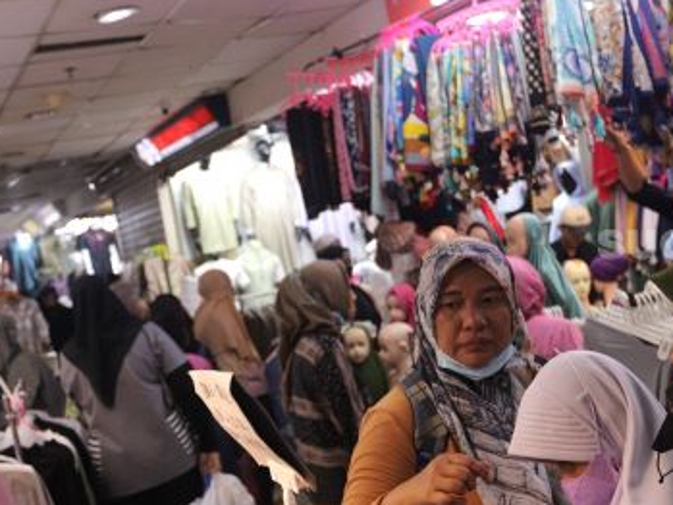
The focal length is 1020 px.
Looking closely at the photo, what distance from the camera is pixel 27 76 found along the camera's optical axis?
302 inches

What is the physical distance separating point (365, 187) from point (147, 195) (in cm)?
714

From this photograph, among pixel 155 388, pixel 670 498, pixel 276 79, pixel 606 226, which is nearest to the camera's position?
pixel 670 498

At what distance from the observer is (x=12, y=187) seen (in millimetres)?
15597

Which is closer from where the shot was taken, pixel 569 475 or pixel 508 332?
pixel 569 475

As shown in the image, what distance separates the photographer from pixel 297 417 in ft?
13.8

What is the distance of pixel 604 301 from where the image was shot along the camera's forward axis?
5141mm

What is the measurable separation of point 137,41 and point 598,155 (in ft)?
11.8

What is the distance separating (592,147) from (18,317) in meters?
4.49

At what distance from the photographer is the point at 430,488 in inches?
76.5

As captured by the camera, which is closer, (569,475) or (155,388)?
(569,475)

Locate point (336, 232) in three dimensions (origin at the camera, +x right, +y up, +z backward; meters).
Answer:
(0.00, 0.18, -9.21)

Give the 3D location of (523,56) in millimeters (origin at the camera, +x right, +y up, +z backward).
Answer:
(884, 928, -4878)

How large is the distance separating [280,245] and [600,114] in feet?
18.7

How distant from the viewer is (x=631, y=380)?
1.96 metres

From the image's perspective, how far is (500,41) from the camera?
5103mm

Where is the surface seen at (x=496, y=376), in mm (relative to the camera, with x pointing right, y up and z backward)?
(356, -278, -2304)

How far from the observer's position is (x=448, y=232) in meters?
6.07

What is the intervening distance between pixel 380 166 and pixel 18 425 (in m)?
2.69

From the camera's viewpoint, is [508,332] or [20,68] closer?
[508,332]

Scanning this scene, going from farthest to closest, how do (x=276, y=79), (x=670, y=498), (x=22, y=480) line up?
(x=276, y=79) → (x=22, y=480) → (x=670, y=498)

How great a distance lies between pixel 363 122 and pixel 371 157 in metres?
0.23

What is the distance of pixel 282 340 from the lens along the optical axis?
4.48 meters
